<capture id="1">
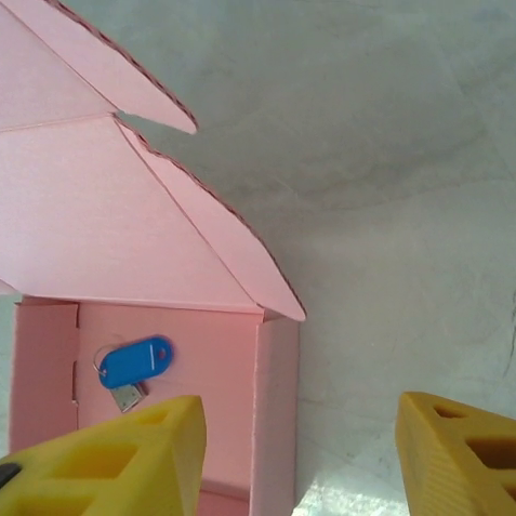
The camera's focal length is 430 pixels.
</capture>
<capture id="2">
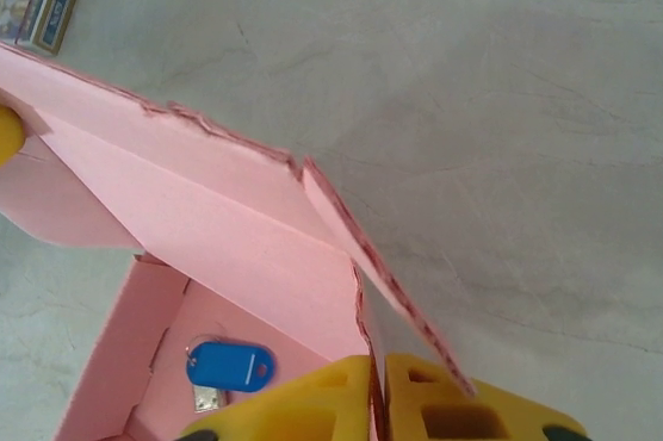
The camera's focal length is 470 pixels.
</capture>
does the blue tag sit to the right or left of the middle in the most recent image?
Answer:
left
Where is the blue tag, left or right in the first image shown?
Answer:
left
